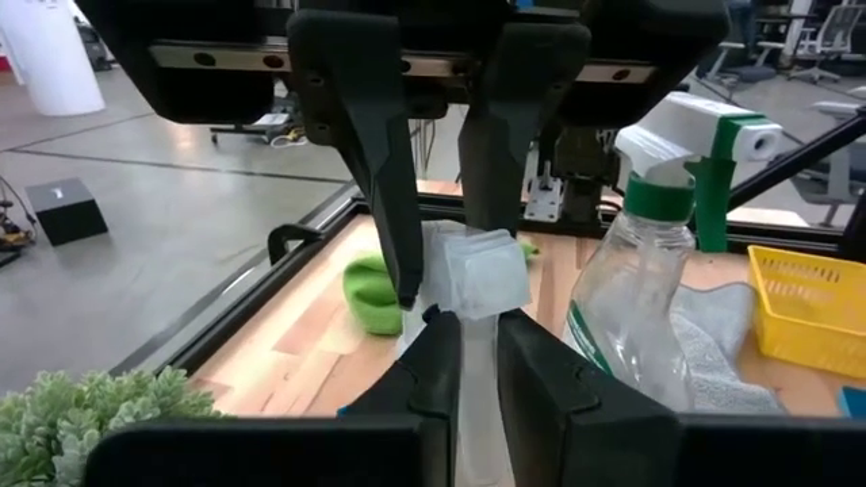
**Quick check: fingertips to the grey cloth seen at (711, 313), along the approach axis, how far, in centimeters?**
31

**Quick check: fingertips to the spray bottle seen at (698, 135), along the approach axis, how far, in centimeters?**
8

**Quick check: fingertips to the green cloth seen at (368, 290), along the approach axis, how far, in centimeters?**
34

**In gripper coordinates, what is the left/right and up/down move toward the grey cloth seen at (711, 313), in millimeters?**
278 right, 166 down

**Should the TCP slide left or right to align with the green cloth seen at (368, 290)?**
left

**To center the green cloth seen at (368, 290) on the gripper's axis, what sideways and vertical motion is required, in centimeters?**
9 left, 15 down

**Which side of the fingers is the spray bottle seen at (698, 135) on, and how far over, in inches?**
4 right

